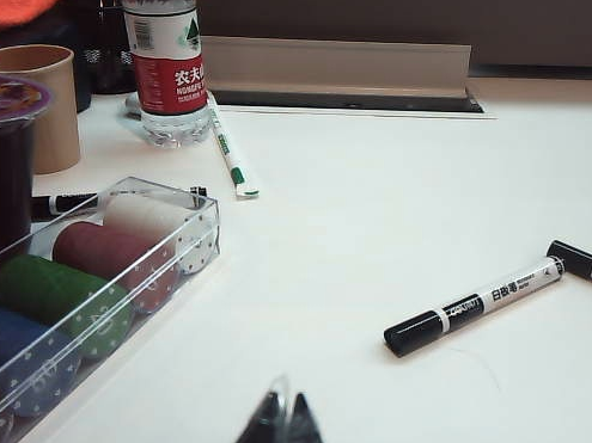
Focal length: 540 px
**Question:** which is nearer, the marker at (476, 308) or the paper cup at (59, 131)
A. the paper cup B. the marker
**Answer:** B

**Question:** How far is the spot at (270, 272) from me, looking through this camera?
A. 78.3cm B. 17.2cm C. 36.7cm
**Answer:** C

**Question:** how far apart the paper cup at (59, 131) and the green-and-white pen at (232, 155)
A. 31.3cm B. 14.4cm
**Answer:** B

**Question:** Does the gap between the lens and the spot at (443, 270) exceed 60cm?
A. Yes B. No
**Answer:** B

**Question:** I need to know if the green-and-white pen at (232, 155) is closer than 100cm to the camera.
A. Yes B. No
**Answer:** A

**Question:** what depth is the spot at (163, 124) at
A. 101.1cm B. 26.4cm C. 13.5cm D. 51.7cm
**Answer:** D

**Question:** Work out how far the spot at (417, 100) is from the camera's viewpoint.
A. 65.0cm B. 30.9cm C. 14.7cm D. 136.7cm
**Answer:** A

**Question:** Checking: how far is the spot at (417, 173) from my camera right now?
A. 24.8cm B. 48.7cm
**Answer:** B

